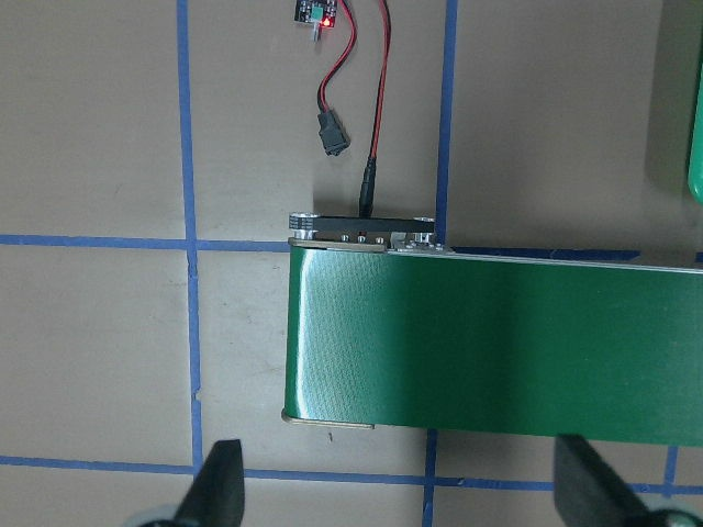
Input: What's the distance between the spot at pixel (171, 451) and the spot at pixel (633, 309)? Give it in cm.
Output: 45.9 cm
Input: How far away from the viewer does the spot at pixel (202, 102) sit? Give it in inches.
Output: 18.4 in
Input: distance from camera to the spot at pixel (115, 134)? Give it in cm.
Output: 47.6 cm
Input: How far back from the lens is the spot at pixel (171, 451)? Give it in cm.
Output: 52.9 cm
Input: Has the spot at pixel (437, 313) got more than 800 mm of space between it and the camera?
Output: no
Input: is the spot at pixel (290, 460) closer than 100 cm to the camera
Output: yes
